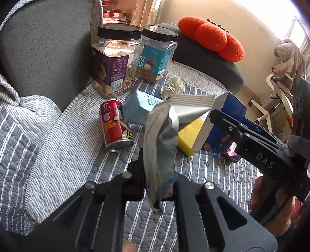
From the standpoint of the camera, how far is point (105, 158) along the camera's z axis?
198 mm

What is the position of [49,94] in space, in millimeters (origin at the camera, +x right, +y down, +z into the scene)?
(-183, -50, 154)

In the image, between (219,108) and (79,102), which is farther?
(79,102)

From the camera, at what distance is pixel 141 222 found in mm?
149

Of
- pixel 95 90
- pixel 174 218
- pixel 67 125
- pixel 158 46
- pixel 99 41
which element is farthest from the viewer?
pixel 95 90

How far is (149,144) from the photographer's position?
67 millimetres

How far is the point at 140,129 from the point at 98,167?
11.3 centimetres

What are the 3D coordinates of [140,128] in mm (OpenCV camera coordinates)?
(-20, 13, 246)

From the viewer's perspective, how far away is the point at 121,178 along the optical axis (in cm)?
7.5

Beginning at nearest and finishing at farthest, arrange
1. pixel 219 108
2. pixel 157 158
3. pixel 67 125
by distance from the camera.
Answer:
pixel 157 158 < pixel 219 108 < pixel 67 125

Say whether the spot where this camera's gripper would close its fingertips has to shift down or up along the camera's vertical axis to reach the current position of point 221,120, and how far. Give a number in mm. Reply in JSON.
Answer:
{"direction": "up", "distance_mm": 37}

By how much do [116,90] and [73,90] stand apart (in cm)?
10.2

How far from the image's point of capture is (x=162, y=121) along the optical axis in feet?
0.205

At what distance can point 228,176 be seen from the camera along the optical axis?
0.228 meters

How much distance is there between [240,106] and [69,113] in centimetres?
31.8

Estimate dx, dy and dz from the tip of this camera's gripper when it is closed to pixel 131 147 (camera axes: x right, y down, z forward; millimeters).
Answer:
(-35, 13, 89)

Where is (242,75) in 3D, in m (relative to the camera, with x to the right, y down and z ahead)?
(0.450, -0.226, 0.416)

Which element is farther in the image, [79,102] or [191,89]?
[191,89]

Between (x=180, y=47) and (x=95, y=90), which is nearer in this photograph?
(x=95, y=90)

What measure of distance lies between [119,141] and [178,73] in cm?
33.1

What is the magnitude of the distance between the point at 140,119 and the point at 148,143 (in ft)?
0.400

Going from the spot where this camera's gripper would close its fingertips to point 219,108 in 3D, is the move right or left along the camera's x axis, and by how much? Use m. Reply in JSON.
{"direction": "right", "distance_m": 0.090}

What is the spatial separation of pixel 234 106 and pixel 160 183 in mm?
139

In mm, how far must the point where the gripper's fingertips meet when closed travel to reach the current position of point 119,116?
96

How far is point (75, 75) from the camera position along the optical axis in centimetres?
20.6

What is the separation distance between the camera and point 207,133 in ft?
0.476

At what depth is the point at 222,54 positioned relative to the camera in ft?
1.195
